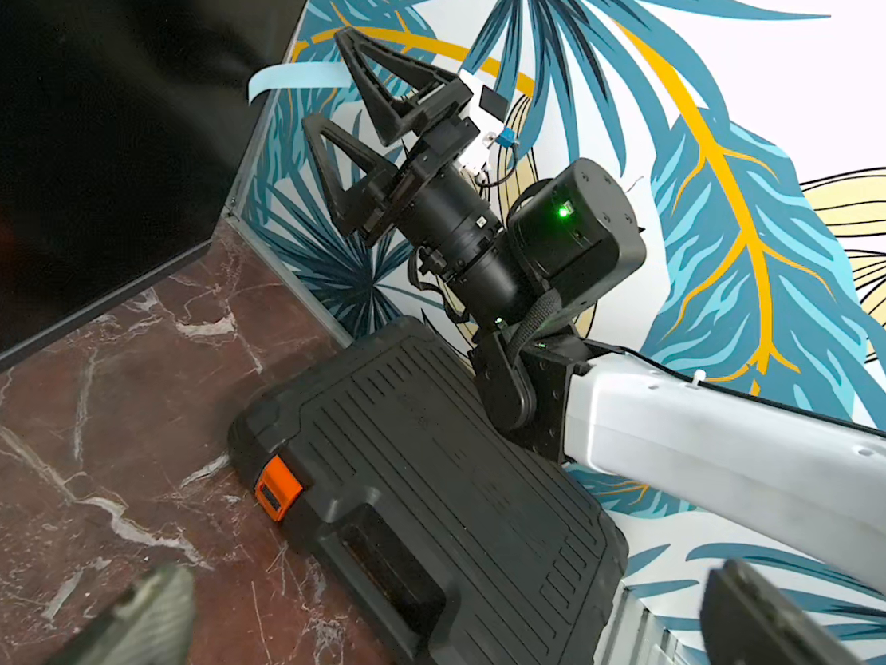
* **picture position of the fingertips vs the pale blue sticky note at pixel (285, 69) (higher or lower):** Lower.
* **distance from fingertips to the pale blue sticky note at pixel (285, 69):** 33.0 centimeters.
